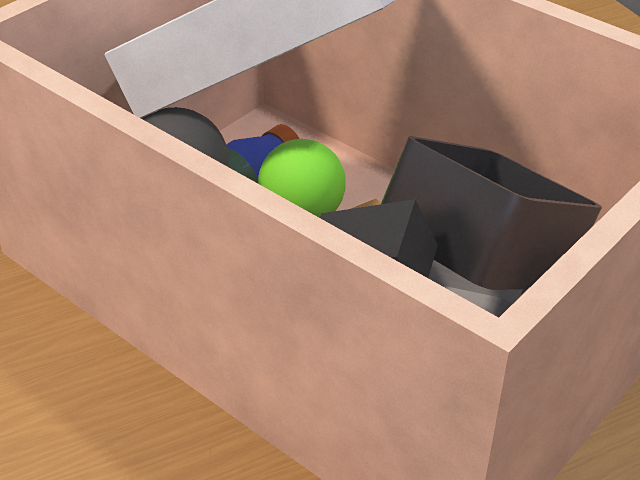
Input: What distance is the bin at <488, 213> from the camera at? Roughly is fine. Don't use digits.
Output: fifty-five centimetres
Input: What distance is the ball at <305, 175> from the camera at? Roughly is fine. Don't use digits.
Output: sixty-seven centimetres
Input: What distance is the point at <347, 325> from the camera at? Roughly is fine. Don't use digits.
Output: fifty centimetres
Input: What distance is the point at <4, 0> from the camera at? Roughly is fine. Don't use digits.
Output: ninety-nine centimetres
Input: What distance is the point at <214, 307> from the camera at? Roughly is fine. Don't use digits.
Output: fifty-seven centimetres
